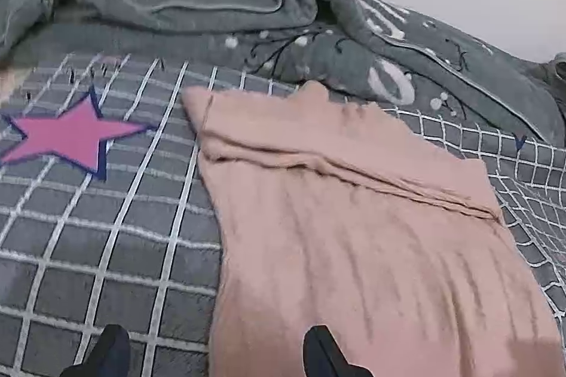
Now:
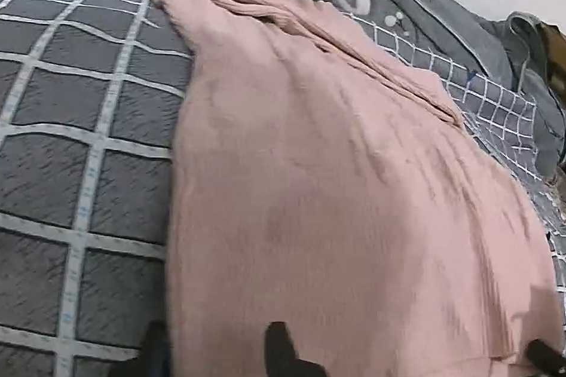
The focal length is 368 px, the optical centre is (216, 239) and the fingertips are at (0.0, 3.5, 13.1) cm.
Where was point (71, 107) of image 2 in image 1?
[132, 313]
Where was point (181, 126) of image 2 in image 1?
[208, 326]
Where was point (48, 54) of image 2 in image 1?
[112, 263]
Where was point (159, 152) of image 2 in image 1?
[193, 346]
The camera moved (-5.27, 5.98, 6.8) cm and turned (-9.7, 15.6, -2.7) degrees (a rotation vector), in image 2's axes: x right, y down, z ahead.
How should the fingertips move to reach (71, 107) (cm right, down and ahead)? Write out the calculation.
Match in image 1: (132, 313)
Lens distortion: too large to triangulate
Depth ~ 13.6 cm
Right of the camera ~ -6.0 cm
Down from the camera ~ -5.4 cm
Offset = (right, down, depth) - fingertips = (-6.0, -5.4, 13.6) - (0.0, 3.5, 13.1) = (-6.0, -8.9, 0.5) cm
Is that point where the fingertips would close? no
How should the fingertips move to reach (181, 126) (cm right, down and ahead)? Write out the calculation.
Match in image 1: (208, 326)
Lens distortion: small
Without the rotation = (208, 326) rotated by (9.7, -15.6, 2.7) degrees = (103, 261)
Shift in y = 261 - 126 = 135 px
Pixels from centre = 261 - 239 = 22 px
Depth = (focal length * move down - pixels from centre * move ahead) / shift = (368 * 5.98 - 22 * 6.8) / 135 = (2200.64 - 149.6) / 135 = 2051.04 / 135 = 15.2 cm
Right of the camera = (x - centre x) * depth / focal length = (181 - 216) * 15.2 / 368 = -1.4 cm
Down from the camera = (y - centre y) * depth / focal length = (126 - 239) * 15.2 / 368 = -4.7 cm
Offset = (right, down, depth) - fingertips = (-1.4, -4.7, 15.2) - (0.0, 3.5, 13.1) = (-1.4, -8.2, 2.1) cm
Is that point where the fingertips would close? no
